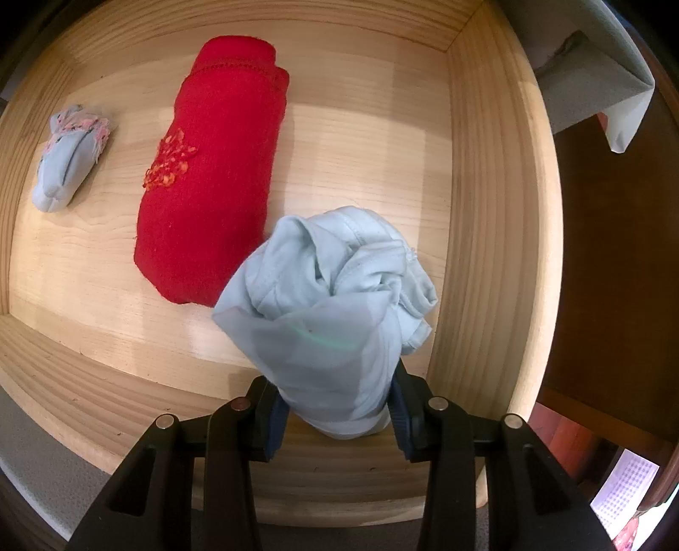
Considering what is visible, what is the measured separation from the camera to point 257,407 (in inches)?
3.03

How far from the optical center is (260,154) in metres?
0.114

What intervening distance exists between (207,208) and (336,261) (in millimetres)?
69

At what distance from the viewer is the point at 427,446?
0.214ft

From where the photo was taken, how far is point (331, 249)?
83 mm

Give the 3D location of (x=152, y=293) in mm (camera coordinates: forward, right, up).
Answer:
(141, -121, -2)

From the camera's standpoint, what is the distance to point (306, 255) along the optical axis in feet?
0.273

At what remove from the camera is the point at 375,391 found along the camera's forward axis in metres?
0.089

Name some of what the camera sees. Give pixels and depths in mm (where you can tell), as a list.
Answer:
- drawer (492, 203)
- red roll (212, 178): 103 mm

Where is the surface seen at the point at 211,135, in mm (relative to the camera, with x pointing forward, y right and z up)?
(98, -60, 74)

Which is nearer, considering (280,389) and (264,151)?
(280,389)

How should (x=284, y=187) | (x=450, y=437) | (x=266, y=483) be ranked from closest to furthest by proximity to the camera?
(x=450, y=437)
(x=266, y=483)
(x=284, y=187)

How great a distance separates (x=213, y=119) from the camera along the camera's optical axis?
0.319 ft

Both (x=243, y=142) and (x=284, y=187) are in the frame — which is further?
(x=284, y=187)

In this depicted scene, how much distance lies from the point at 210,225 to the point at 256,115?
2.40 inches

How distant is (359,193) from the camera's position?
0.499 feet

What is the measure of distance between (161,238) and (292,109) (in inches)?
4.59

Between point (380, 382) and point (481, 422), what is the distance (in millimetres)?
39
